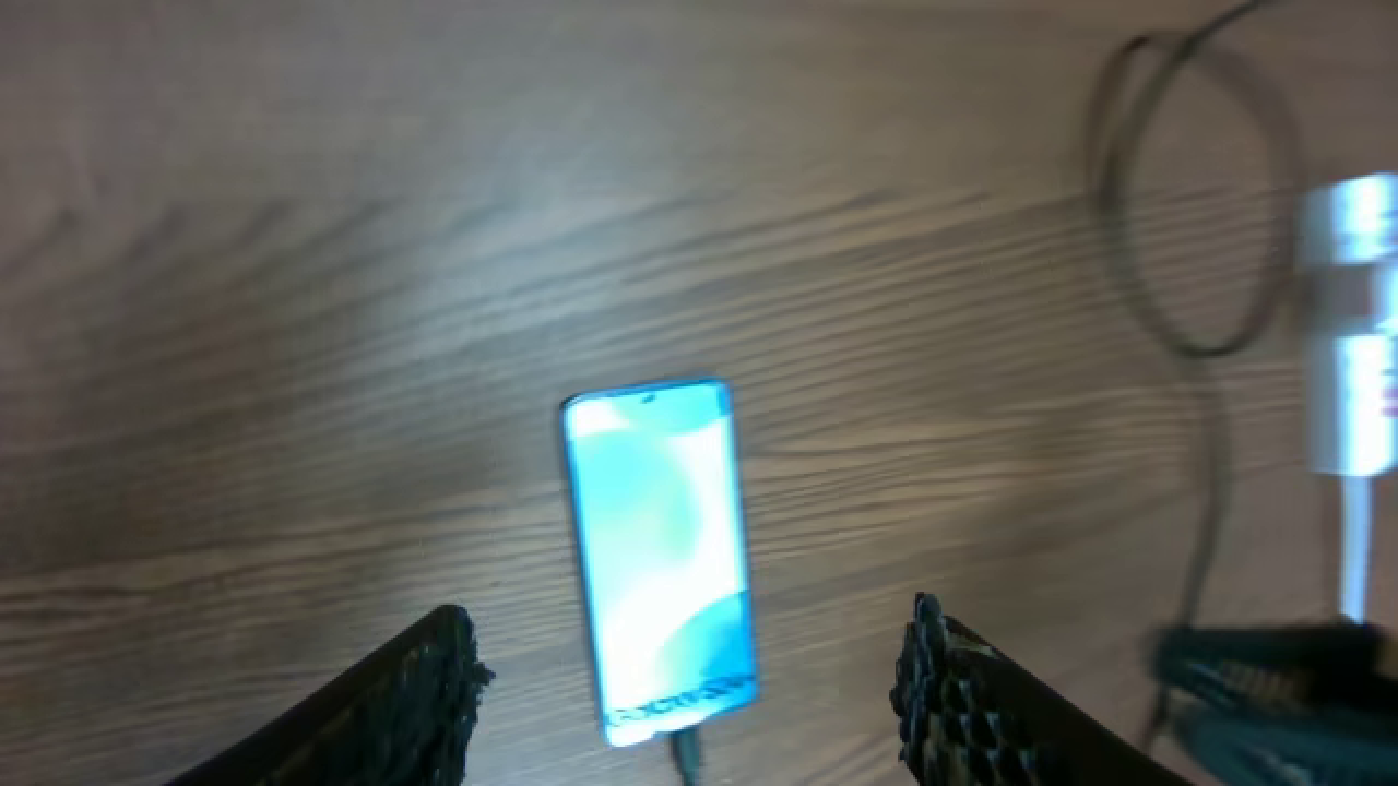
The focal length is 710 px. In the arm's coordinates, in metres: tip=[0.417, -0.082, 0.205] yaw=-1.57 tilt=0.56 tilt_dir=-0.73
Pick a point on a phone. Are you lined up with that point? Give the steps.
Phone: at (647, 433)
Where the gripper would land: (496, 449)
Gap right in the picture ≈ 0.063 m
Gap up in the picture ≈ 0.006 m
Picture right, in the arm's axes = (cos(yaw), sin(yaw)) = (cos(-1.57), sin(-1.57)) = (0.001, -1.000)
Picture up, in the arm's axes = (-sin(yaw), cos(yaw)) = (1.000, 0.001)
Move = gap right × picture right + gap up × picture up = 0.063 × (0.001, -1.000) + 0.006 × (1.000, 0.001) = (0.006, -0.063) m
Goal = tip + move = (0.417, -0.082) + (0.006, -0.063) = (0.423, -0.145) m
Distance to move = √(0.006² + (-0.063)²) = 0.063 m
Lined up (within 0.02 m)? 0.063 ≥ 0.02, so no
